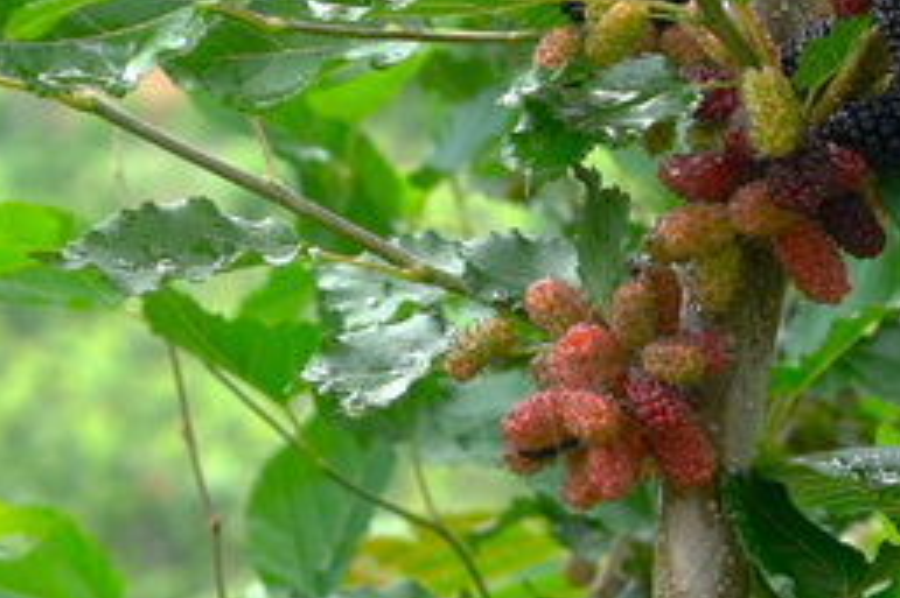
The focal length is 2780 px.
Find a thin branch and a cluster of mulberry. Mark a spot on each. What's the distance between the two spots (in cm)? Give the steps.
Thin branch: pixel (271, 190), depth ≈ 71.7 cm
Cluster of mulberry: pixel (614, 389), depth ≈ 66.5 cm
Offset across the image ≈ 9.9 cm
Depth offset = 71.7 − 66.5 = 5.2 cm
Total distance = √(offset across the image² + depth offset²) = √(9.9² + 5.2²) = 11.2 cm
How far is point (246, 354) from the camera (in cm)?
81.1
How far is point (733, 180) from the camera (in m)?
0.669
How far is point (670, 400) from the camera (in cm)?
65.9
